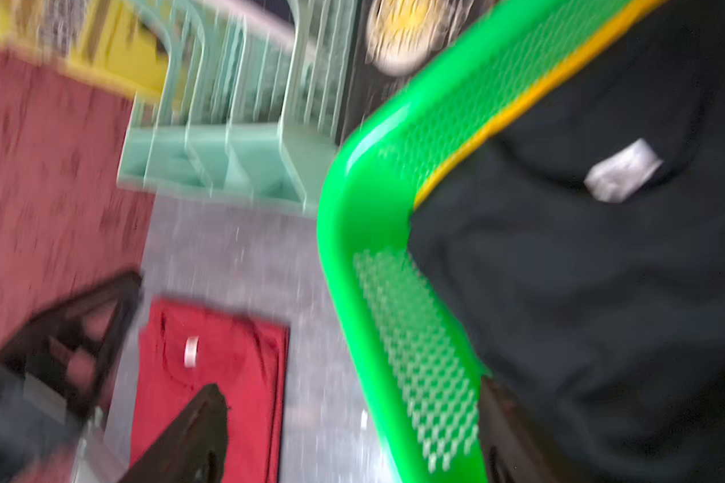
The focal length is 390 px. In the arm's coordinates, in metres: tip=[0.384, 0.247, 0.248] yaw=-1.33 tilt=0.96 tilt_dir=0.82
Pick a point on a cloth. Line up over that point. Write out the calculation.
Cloth: pixel (235, 354)
Spot straight below the gripper: (537, 351)
Error right in the image: about -0.339 m
Error up in the image: about -0.024 m
Image right, in the arm's axes = (cos(yaw), sin(yaw)) = (cos(-1.33), sin(-1.33)) = (0.238, -0.971)
Image up, in the arm's axes = (-sin(yaw), cos(yaw)) = (0.971, 0.238)
Move = error right * image right + error up * image up = -0.339 * (0.238, -0.971) + (-0.024) * (0.971, 0.238) = (-0.104, 0.323) m
Target = tip + move = (0.384, 0.247) + (-0.104, 0.323) = (0.280, 0.570) m
Length of the move = sqrt((-0.104)^2 + 0.323^2) = 0.339 m
Lined up before moving (within 0.02 m)? 0.339 >= 0.02, so no
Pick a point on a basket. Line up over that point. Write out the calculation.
Basket: pixel (418, 368)
Spot straight below the gripper: (537, 351)
Error right in the image: about -0.070 m
Error up in the image: about -0.013 m
Image right, in the arm's axes = (cos(yaw), sin(yaw)) = (cos(-1.33), sin(-1.33)) = (0.238, -0.971)
Image up, in the arm's axes = (-sin(yaw), cos(yaw)) = (0.971, 0.238)
Move = error right * image right + error up * image up = -0.070 * (0.238, -0.971) + (-0.013) * (0.971, 0.238) = (-0.029, 0.065) m
Target = tip + move = (0.384, 0.247) + (-0.029, 0.065) = (0.355, 0.312) m
Length of the move = sqrt((-0.029)^2 + 0.065^2) = 0.071 m
Lined up before moving (within 0.02 m)? 0.071 >= 0.02, so no
